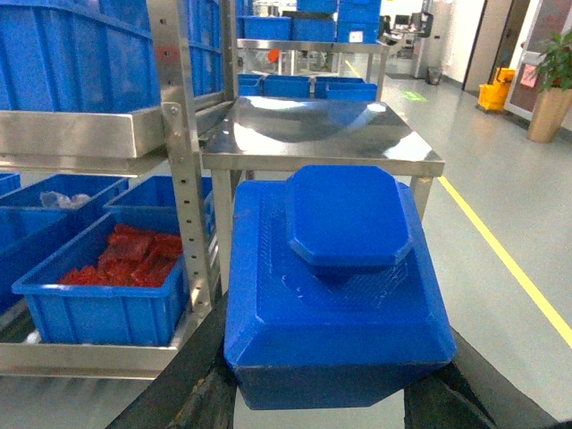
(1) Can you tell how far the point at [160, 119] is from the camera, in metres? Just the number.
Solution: 0.675
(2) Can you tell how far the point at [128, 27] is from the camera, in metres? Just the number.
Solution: 0.694
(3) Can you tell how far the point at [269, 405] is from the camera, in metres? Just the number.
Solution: 0.082
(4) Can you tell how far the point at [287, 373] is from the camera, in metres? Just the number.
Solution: 0.068
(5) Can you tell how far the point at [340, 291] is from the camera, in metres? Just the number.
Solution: 0.066
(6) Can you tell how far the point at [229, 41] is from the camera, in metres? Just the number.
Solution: 1.181
